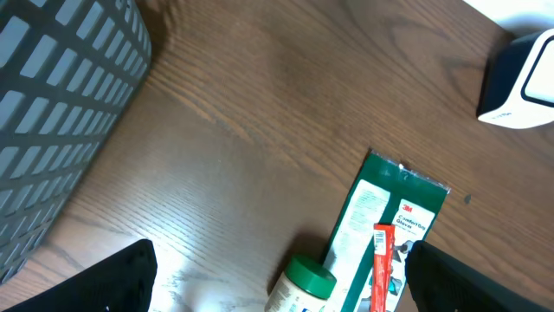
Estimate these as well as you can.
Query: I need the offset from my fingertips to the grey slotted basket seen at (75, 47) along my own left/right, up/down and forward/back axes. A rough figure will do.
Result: Left 5 in; up 2 in; forward 5 in
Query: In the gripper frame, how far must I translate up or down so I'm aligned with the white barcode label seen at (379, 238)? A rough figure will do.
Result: Down 8 in
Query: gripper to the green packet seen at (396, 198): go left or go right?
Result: Right
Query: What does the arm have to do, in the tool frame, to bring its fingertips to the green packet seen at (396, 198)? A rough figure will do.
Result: Right 7 in; down 6 in; forward 11 in
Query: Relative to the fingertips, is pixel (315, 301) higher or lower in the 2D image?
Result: Lower
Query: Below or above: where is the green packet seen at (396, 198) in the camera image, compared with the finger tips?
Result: Above
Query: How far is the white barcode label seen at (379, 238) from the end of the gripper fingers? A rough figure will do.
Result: About 14 in
